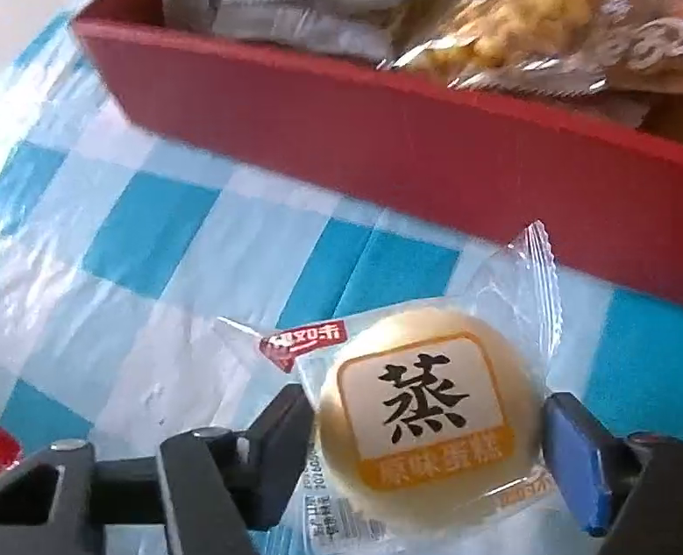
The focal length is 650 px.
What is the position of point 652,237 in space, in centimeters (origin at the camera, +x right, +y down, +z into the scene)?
(8.9, -1.1, 17.3)

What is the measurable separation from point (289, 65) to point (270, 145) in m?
0.057

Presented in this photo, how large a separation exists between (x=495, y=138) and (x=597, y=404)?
8.9cm

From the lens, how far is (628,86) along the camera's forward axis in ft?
0.638

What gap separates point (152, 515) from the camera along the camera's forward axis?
0.091m

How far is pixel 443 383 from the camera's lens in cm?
12.8

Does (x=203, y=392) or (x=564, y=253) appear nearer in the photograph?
(x=564, y=253)

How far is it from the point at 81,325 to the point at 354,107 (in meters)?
0.155

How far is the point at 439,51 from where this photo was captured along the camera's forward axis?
8.48 inches

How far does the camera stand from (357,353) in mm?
133

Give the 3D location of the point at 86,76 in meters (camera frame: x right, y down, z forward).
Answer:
(-0.157, -0.118, 0.363)

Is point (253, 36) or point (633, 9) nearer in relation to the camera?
point (633, 9)

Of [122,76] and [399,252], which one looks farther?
[122,76]

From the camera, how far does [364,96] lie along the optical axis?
19.2 cm

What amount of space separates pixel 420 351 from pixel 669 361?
10.7 centimetres

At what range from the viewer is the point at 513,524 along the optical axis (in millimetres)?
184

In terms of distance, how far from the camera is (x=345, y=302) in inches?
9.31
